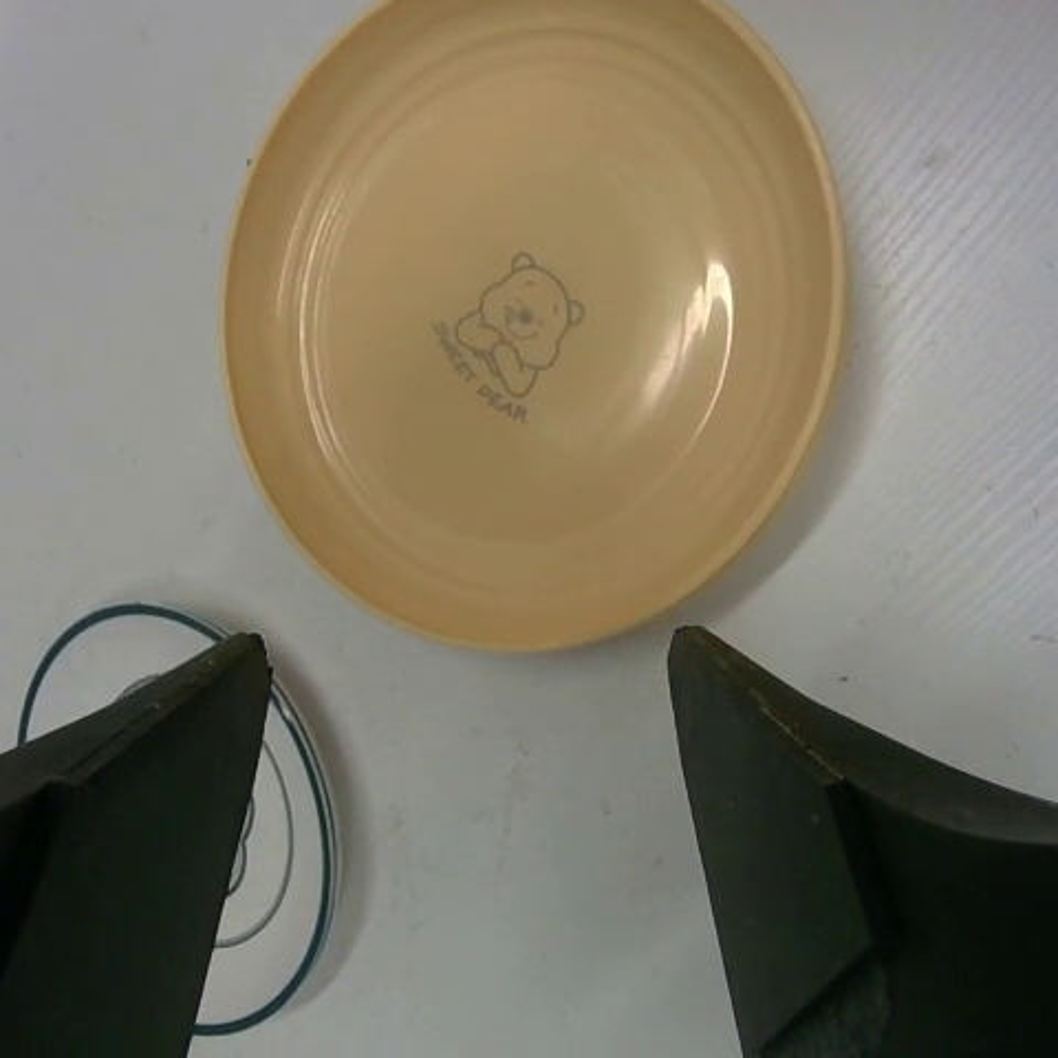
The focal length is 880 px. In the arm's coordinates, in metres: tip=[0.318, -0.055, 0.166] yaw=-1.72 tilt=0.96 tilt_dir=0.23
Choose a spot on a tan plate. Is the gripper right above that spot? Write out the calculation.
Tan plate: pixel (534, 298)
Spot straight below the gripper: (657, 601)
Offset right in the image ≈ -0.041 m
Offset up in the image ≈ 0.091 m
Image right, in the arm's axes = (cos(yaw), sin(yaw)) = (cos(-1.72), sin(-1.72)) = (-0.149, -0.989)
Image up, in the arm's axes = (-sin(yaw), cos(yaw)) = (0.989, -0.149)
Move = offset right × image right + offset up × image up = -0.041 × (-0.149, -0.989) + 0.091 × (0.989, -0.149) = (0.096, 0.027) m
New position = tip + move = (0.318, -0.055) + (0.096, 0.027) = (0.414, -0.028) m
Length of the move = √(0.096² + 0.027²) = 0.100 m
Lined up (within 0.02 m)? 0.100 ≥ 0.02, so no
